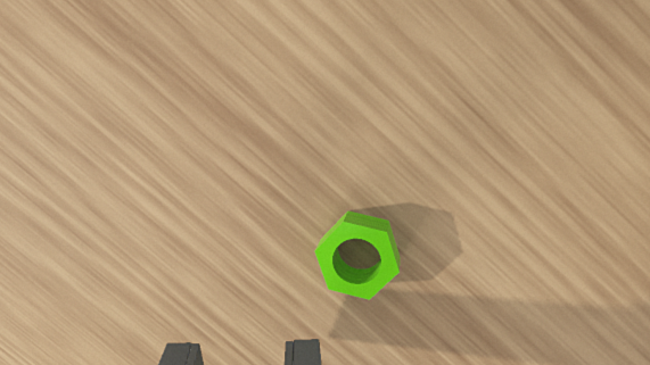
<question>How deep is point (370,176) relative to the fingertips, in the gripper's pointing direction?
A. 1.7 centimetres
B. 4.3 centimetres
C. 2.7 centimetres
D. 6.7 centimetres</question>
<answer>C. 2.7 centimetres</answer>
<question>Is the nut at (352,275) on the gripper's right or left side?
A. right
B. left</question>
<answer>A. right</answer>
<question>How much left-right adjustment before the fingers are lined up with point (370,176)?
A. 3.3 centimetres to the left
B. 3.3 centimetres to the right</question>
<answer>B. 3.3 centimetres to the right</answer>
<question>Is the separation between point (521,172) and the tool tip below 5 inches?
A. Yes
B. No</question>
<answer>A. Yes</answer>
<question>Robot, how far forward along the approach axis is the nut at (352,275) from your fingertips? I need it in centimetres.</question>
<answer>1.6 centimetres.</answer>
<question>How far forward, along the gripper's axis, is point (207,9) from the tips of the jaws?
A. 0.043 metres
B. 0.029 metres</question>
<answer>A. 0.043 metres</answer>
